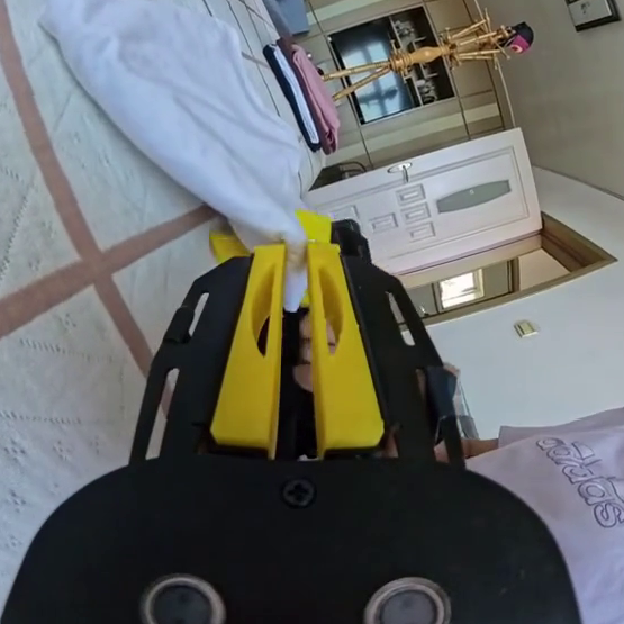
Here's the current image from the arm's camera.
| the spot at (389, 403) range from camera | 7 cm |
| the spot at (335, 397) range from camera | 8 cm |
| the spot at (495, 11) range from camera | 202 cm |
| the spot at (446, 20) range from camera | 231 cm |
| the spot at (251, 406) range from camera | 7 cm |
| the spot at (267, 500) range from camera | 5 cm |
